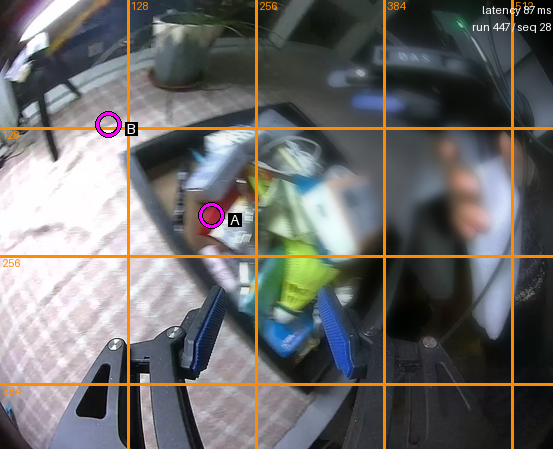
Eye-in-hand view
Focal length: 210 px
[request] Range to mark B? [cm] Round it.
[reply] 24
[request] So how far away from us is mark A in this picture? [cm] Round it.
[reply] 23
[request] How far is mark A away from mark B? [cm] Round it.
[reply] 27
